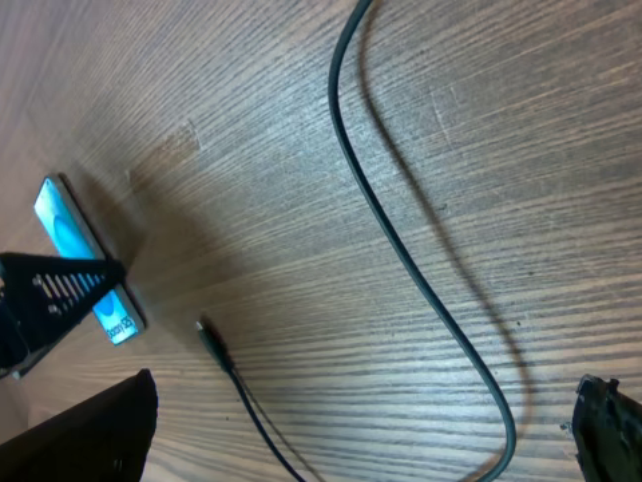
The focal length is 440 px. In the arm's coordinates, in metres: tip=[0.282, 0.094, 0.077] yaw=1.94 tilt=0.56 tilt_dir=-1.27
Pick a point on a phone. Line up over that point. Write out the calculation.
Phone: at (56, 208)
Going straight down, the gripper lands at: (491, 256)
Error right in the image ≈ -0.354 m
Error up in the image ≈ -0.043 m (measured in the arm's xy plane; from this camera angle, the point appears above the landing spot)
Image right, in the arm's axes = (cos(yaw), sin(yaw)) = (cos(1.94), sin(1.94)) = (-0.361, 0.933)
Image up, in the arm's axes = (-sin(yaw), cos(yaw)) = (-0.933, -0.361)
Move = error right × image right + error up × image up = -0.354 × (-0.361, 0.933) + (-0.043) × (-0.933, -0.361) = (0.168, -0.315) m
New position = tip + move = (0.282, 0.094) + (0.168, -0.315) = (0.450, -0.221) m
Distance to move = √(0.168² + (-0.315)²) = 0.357 m
Lined up to begin with (within 0.02 m)? 0.357 ≥ 0.02, so no
